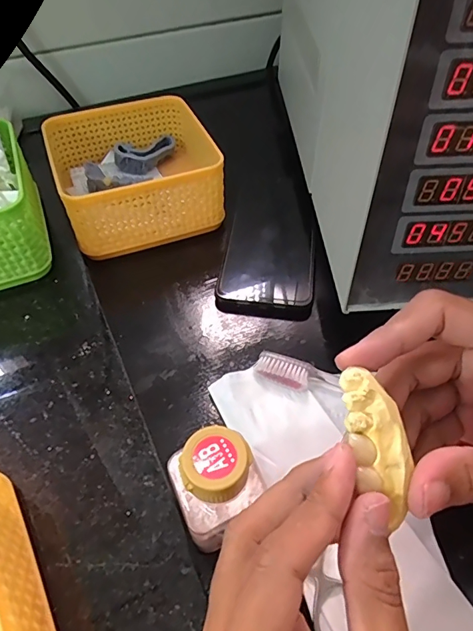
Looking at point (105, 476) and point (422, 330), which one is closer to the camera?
point (422, 330)

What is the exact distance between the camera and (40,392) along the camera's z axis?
266 mm

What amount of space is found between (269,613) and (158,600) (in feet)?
0.299

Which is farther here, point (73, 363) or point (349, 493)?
point (73, 363)

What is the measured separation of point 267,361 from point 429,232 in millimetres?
127

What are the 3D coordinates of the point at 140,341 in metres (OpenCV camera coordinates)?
(-0.069, 0.019, 0.317)

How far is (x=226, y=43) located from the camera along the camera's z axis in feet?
2.200

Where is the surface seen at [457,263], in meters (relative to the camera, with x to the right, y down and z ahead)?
(0.140, -0.033, 0.279)

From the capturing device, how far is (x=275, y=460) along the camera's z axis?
25.4 centimetres

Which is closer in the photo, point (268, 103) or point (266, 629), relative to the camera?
point (266, 629)

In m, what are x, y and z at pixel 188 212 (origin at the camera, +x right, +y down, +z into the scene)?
(-0.040, -0.086, 0.366)

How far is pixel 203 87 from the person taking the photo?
0.588 meters

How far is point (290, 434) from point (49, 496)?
0.137 metres

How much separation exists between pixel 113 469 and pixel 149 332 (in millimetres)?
112

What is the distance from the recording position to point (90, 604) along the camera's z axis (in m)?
0.198

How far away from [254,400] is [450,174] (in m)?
0.172

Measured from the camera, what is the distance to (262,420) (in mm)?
270

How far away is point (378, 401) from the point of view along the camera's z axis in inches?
6.34

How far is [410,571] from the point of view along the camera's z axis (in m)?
0.217

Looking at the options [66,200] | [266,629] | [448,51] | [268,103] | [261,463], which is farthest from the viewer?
[268,103]

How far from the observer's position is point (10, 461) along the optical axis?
0.239 m

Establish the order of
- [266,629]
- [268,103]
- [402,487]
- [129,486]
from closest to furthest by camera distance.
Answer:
[266,629], [402,487], [129,486], [268,103]

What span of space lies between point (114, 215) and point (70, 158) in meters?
0.122
